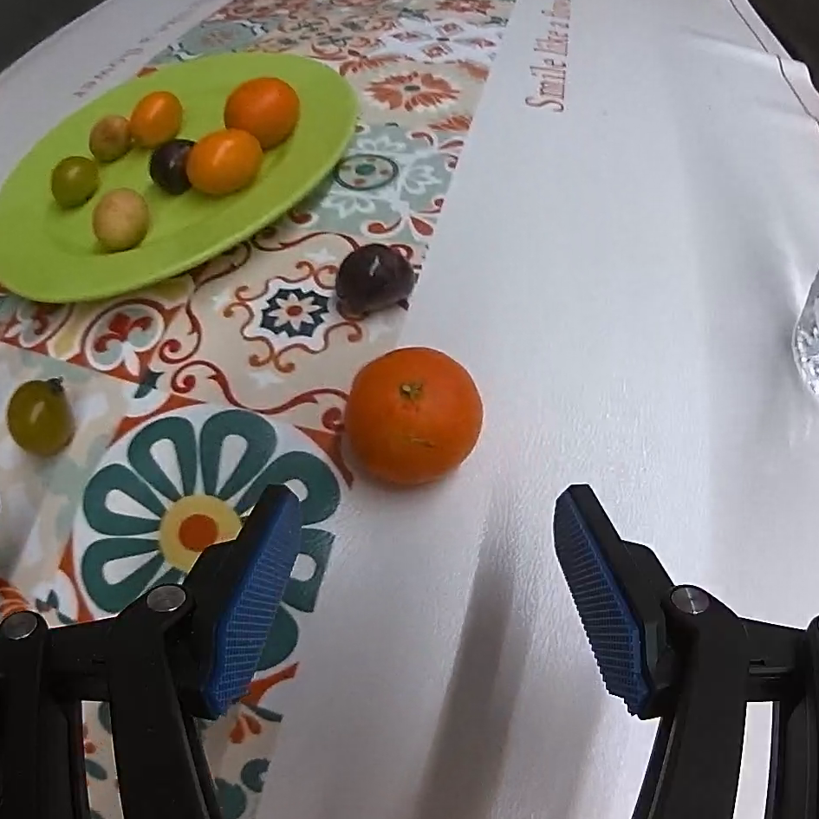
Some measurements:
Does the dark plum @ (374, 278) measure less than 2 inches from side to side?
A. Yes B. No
A
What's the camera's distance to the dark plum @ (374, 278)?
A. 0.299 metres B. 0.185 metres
B
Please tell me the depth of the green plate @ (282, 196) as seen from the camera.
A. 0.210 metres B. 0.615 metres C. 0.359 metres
A
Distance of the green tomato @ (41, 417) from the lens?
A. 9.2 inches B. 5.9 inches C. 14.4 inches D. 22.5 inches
B
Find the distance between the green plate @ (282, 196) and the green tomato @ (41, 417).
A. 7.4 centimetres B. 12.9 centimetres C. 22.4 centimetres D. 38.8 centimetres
B
